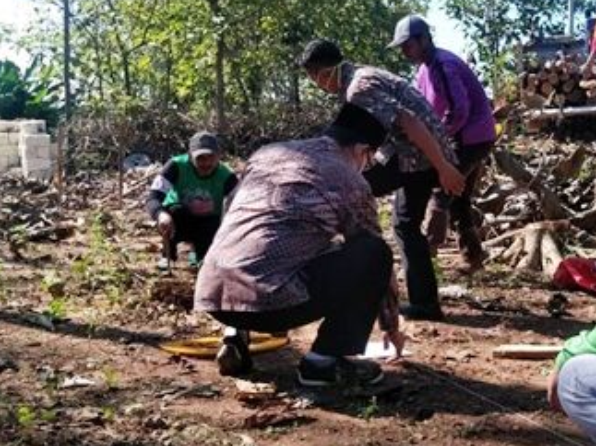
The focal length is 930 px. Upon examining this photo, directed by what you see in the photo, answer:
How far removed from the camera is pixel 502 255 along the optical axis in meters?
7.05

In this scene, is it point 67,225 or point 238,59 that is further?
point 238,59

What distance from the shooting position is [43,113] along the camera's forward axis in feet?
68.5

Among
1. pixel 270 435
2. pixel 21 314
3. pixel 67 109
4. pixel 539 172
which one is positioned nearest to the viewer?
pixel 270 435

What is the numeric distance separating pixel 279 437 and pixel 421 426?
56cm

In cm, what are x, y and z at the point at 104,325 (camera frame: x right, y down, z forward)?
(-109, 58, 540)

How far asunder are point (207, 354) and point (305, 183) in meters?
1.31

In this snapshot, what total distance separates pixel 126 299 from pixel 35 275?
141 cm

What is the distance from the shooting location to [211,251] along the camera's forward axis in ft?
13.2

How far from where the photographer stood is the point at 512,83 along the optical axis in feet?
54.1

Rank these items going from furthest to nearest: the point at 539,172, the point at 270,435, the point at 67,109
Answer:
the point at 67,109 > the point at 539,172 > the point at 270,435

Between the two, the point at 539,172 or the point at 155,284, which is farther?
the point at 539,172

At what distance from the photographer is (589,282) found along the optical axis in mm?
6101

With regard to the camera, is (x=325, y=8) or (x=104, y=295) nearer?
(x=104, y=295)

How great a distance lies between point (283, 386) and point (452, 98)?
7.01ft

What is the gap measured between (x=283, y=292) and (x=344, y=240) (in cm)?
37

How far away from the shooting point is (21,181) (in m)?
12.6

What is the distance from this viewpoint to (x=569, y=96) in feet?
54.0

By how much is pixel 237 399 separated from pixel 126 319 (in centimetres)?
168

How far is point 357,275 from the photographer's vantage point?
3866 mm

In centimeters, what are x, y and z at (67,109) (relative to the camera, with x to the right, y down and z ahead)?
(-295, -146, 1241)

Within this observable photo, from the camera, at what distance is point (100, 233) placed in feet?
26.5

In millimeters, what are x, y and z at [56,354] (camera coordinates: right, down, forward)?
(-1191, 656, 4758)
